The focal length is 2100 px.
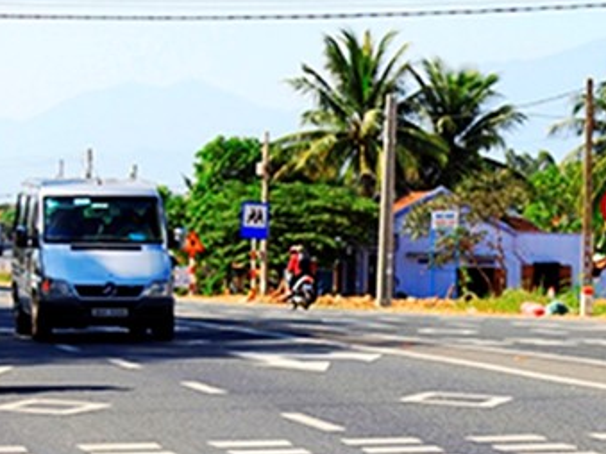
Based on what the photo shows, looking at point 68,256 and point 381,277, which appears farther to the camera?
point 381,277

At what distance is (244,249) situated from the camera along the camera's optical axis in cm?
7954

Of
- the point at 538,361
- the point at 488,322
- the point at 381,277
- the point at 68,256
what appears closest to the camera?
the point at 538,361

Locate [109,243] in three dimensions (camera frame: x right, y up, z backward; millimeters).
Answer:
(-2726, -242, -30034)

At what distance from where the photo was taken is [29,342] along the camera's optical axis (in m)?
30.0

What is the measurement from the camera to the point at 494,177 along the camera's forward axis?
2910 inches

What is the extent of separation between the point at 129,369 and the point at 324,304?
33610 millimetres

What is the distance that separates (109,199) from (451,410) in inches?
517

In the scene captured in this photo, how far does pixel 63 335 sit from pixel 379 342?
209 inches

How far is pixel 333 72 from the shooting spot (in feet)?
260

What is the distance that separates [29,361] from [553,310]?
25.1m

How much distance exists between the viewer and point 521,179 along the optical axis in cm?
7658

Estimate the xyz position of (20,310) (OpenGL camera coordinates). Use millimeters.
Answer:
(-4169, -1232, -31475)

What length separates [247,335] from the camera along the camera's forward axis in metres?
32.2

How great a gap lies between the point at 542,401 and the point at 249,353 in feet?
27.5

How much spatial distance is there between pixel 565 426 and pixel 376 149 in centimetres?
6284

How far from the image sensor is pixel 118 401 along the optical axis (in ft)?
62.3

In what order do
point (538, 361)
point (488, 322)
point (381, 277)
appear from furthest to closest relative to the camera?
point (381, 277) > point (488, 322) > point (538, 361)

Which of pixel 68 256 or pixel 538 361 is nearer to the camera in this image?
pixel 538 361

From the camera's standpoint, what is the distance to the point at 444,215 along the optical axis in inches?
2417

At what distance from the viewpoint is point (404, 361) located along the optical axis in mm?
24761

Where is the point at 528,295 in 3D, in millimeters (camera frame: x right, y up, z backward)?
(5963, -1824, -55453)

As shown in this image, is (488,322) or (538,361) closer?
(538,361)
